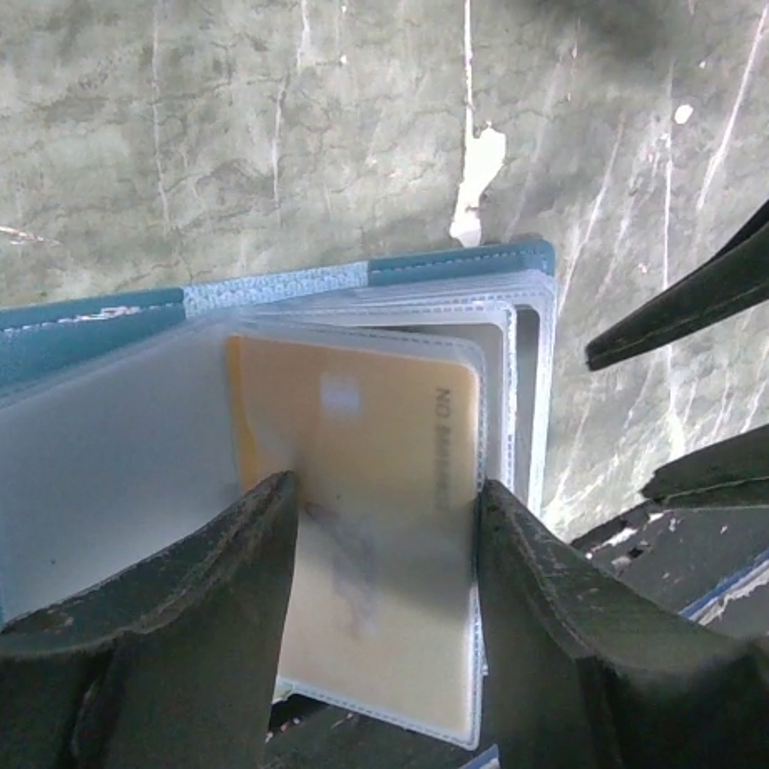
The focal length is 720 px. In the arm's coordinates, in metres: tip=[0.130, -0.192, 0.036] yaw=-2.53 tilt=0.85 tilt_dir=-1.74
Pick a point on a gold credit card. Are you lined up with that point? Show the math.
Gold credit card: pixel (360, 418)
Spot straight below the gripper: (384, 490)
Error right in the image ~ -0.011 m
Error up in the image ~ 0.020 m
Image right, in the arm's axes = (cos(yaw), sin(yaw)) = (cos(-2.53), sin(-2.53)) = (-0.819, -0.574)
Image up, in the arm's axes = (-sin(yaw), cos(yaw)) = (0.574, -0.819)
Move = error right * image right + error up * image up = -0.011 * (-0.819, -0.574) + 0.020 * (0.574, -0.819) = (0.020, -0.010) m
Target = tip + move = (0.130, -0.192) + (0.020, -0.010) = (0.150, -0.202) m
Distance to move = sqrt(0.020**2 + (-0.010)**2) = 0.022 m
Lined up (within 0.02 m)? 0.022 >= 0.02, so no
